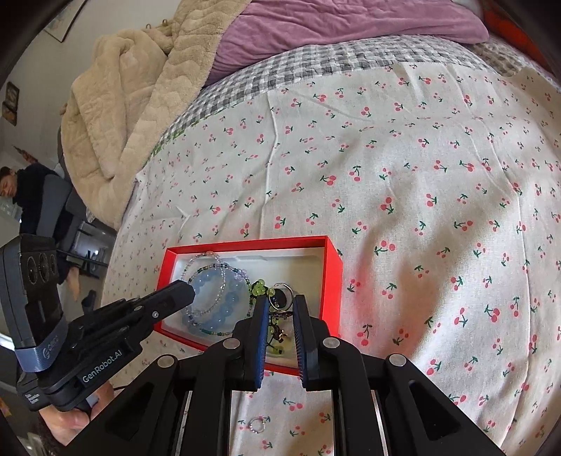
The distance between the lens and the spot at x=399, y=103 is 0.205 m.
The distance between the lens and the spot at x=184, y=142 is 0.352 m.
The distance between the lens and the spot at x=418, y=171 is 0.172 m.
The distance between the lens and the spot at x=354, y=108 is 0.234 m.
The distance between the lens and the spot at x=386, y=171 is 0.188 m.
The distance between the lens and the spot at x=396, y=105 is 0.208 m.
Seen from the camera, the spot at x=224, y=245 lies at a depth of 0.180 m.
